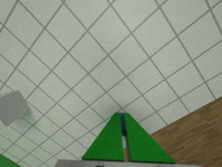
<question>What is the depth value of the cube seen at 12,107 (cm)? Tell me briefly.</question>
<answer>In this image, the depth of the cube seen at 12,107 is roughly 13.8 cm.</answer>
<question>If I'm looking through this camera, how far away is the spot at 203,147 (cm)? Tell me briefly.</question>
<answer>The spot at 203,147 has a depth from the camera of 120.8 cm.</answer>
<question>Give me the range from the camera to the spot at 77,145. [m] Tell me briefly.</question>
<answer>From the lens, the spot at 77,145 is about 0.188 m away.</answer>
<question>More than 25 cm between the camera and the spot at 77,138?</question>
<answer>No</answer>
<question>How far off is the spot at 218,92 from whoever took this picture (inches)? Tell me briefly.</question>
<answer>The camera sees the spot at 218,92 at a depth of 5.2 in.</answer>
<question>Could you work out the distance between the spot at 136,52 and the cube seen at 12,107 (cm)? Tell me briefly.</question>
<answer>The 3D distance between the spot at 136,52 and the cube seen at 12,107 comes to 19.7 cm.</answer>
